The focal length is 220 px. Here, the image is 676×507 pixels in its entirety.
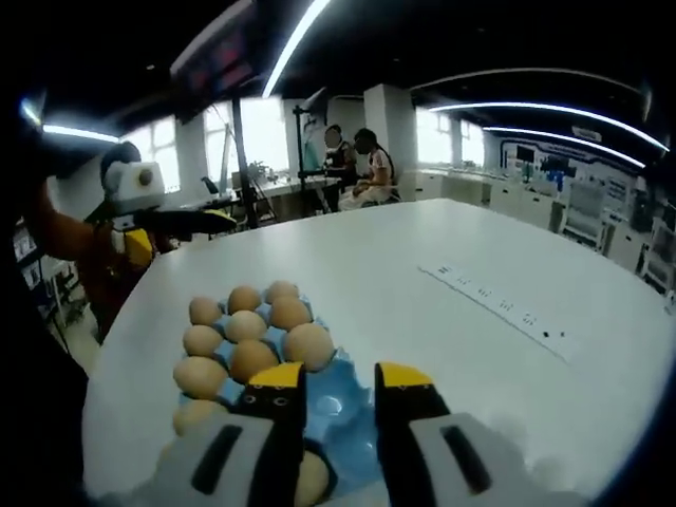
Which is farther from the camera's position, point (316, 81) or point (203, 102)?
point (316, 81)

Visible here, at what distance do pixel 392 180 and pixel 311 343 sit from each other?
2.151 metres

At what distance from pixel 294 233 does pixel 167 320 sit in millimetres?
373

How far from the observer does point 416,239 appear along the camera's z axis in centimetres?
46.9

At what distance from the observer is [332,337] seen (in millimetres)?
227

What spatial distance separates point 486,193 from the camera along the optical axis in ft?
8.432

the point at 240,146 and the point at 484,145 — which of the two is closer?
the point at 240,146

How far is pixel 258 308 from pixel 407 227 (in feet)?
1.442

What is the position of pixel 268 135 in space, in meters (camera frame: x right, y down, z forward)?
(-1.355, -2.347, 3.529)

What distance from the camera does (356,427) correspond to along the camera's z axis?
0.377 ft

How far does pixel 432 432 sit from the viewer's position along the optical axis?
5.0 cm

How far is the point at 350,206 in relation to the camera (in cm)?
210.2

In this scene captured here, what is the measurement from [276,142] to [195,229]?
13.777 ft

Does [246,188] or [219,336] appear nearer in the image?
[219,336]

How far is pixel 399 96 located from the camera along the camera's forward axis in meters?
3.282

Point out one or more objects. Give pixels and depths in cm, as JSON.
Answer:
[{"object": "round white worktop", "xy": [465, 349], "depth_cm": 18.9}, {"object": "blue moulded egg tray", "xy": [336, 399], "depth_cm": 13.9}, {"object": "brown egg", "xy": [308, 344], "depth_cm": 15.3}]

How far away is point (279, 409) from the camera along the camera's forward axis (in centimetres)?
6.1

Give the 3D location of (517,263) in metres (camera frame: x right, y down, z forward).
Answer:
(0.344, 0.005, 0.334)
